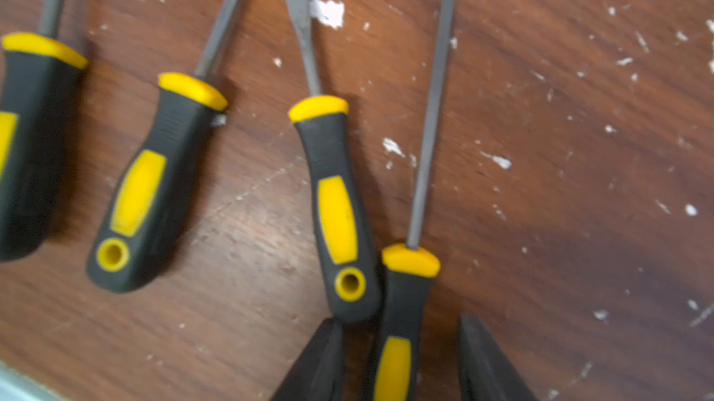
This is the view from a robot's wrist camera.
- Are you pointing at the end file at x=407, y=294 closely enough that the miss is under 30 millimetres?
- yes
